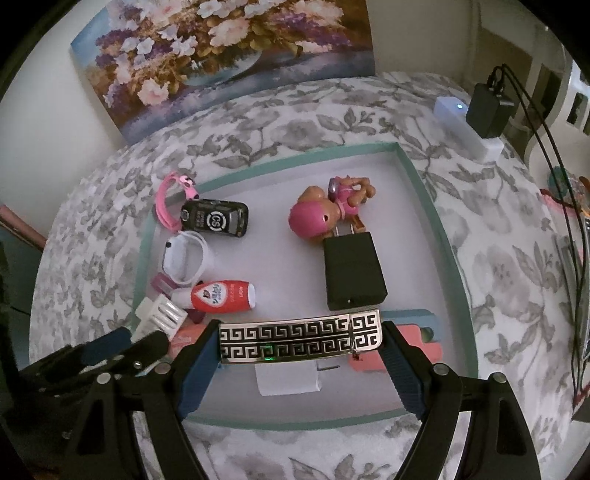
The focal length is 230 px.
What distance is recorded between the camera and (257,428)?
0.423 ft

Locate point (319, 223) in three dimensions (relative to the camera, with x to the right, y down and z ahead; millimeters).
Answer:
(15, -28, 170)

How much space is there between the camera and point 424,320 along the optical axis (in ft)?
0.458

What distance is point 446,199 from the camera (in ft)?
0.626

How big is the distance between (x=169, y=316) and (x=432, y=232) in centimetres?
23.4

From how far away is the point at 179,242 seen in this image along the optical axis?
7.98 inches

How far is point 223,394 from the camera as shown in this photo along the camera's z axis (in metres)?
0.164

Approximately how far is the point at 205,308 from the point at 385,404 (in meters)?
0.162

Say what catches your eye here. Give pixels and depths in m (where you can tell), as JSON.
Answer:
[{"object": "white card", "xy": [288, 380], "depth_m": 0.137}, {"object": "black charger", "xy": [354, 273], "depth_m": 0.152}, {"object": "shallow teal-rimmed tray", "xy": [424, 192], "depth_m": 0.170}, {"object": "patterned metal bar", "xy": [299, 342], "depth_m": 0.100}, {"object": "flower painting", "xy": [221, 55]}]

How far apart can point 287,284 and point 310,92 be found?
1.058 ft

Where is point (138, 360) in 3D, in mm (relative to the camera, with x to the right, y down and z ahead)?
(-97, 60, 102)

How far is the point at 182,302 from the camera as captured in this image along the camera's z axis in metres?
0.174

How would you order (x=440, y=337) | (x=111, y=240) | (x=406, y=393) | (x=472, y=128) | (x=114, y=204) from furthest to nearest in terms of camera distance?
(x=114, y=204), (x=111, y=240), (x=472, y=128), (x=440, y=337), (x=406, y=393)

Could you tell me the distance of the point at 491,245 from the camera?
0.163 m

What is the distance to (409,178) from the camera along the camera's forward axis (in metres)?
0.190

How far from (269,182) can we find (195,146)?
0.183 m

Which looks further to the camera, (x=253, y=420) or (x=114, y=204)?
(x=114, y=204)

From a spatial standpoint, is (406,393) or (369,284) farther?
(369,284)
